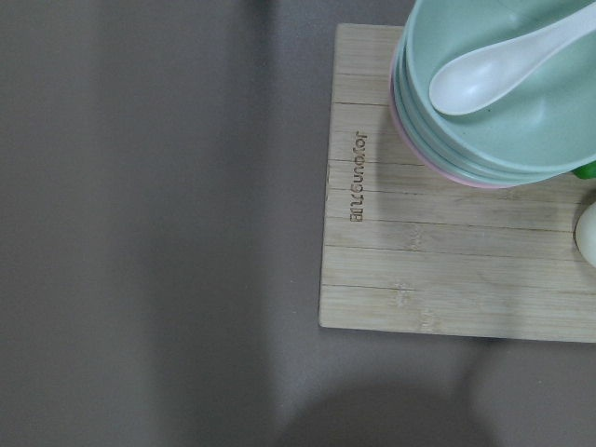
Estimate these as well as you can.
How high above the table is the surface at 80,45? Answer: 0.0 centimeters
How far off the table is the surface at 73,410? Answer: 0.0 centimeters
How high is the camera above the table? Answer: 34.9 centimeters
